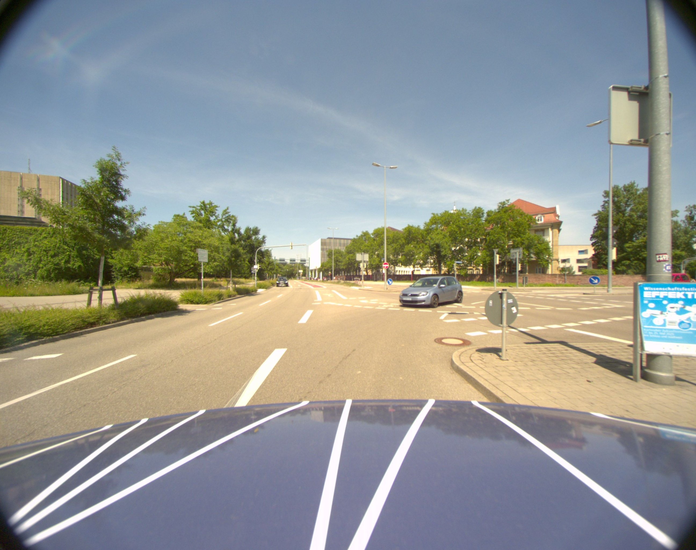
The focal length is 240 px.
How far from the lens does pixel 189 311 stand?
1266 cm

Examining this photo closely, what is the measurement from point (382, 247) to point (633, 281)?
55.5m

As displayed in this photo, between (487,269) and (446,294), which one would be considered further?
(487,269)

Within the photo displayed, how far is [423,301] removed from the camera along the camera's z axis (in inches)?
456

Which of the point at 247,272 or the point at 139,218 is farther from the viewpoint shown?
the point at 247,272

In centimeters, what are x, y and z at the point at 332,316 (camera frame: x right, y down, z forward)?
(-69, 162, 1029)

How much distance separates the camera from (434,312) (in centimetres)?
1083

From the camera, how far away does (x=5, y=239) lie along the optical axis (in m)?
22.4

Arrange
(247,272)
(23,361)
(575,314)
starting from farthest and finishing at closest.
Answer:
1. (247,272)
2. (575,314)
3. (23,361)

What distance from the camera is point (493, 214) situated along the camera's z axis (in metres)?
57.6

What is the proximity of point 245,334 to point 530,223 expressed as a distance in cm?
6405

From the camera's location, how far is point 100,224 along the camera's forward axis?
8502mm

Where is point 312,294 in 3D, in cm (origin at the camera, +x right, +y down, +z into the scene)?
(-341, 158, 2283)

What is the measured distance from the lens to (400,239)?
70233mm

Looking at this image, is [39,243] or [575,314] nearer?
[575,314]

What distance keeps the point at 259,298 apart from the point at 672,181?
67.0 feet

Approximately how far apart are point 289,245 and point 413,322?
24.4 meters

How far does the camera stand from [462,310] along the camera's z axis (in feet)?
36.1

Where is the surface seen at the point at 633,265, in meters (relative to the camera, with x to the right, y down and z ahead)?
(56.64, -2.52, 48.75)

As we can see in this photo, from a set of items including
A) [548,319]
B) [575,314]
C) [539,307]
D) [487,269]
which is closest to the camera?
[548,319]

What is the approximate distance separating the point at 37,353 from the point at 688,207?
275ft

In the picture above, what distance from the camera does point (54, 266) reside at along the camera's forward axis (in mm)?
22872

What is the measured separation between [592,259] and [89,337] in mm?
111297
